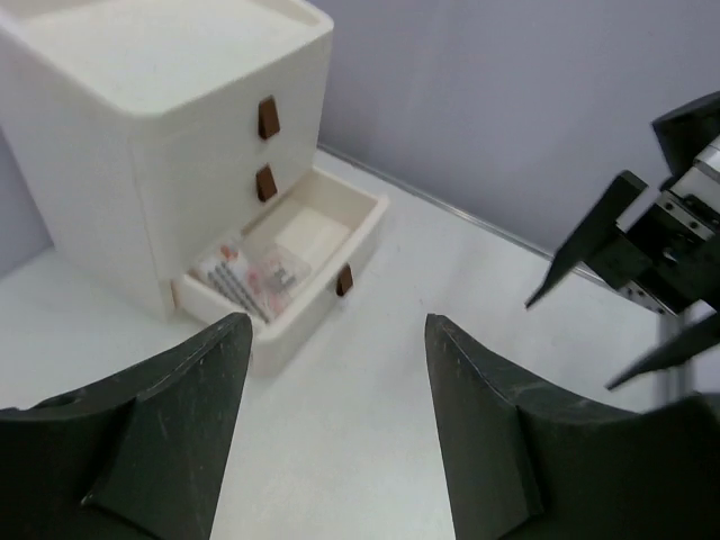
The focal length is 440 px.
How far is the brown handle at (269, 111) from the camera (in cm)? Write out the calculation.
Physical span ≈ 3.9 cm
Endpoints: (269, 97), (269, 137)
Span in pixels = 137 − 97 = 40 px
Depth = focal length × physical span / span in pixels = 440 × 3.9 / 40 = 42.9 cm
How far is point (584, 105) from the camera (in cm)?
58.4
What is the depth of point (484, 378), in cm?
8.9
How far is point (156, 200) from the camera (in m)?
0.364
